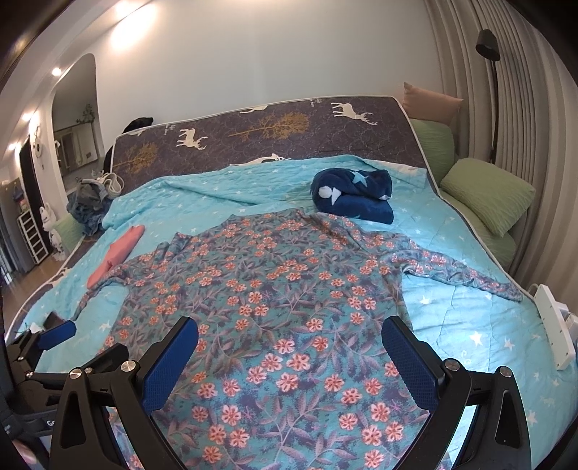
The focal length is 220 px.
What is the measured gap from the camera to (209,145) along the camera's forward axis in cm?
108.5

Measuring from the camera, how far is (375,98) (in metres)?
1.02

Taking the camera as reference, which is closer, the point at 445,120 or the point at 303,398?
the point at 303,398

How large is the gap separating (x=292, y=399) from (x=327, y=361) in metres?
0.05

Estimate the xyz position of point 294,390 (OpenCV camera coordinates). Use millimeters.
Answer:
(3, 124, 178)

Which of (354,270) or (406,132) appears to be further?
(406,132)

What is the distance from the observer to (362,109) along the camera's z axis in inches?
39.59

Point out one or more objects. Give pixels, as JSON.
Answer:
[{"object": "power strip", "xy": [553, 329]}]

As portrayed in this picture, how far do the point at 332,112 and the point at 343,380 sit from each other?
1.25 meters

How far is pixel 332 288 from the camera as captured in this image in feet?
0.95

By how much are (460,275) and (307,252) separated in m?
0.29

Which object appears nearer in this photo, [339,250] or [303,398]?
[303,398]

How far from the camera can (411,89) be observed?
846 mm

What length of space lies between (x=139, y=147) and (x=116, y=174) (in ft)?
0.79

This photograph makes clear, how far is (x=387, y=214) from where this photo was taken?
48.3 centimetres

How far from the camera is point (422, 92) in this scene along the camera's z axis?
82.5 centimetres

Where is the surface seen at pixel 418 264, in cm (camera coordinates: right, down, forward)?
(21.2, 1.7, 32.8)

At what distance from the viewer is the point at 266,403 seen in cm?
16.7
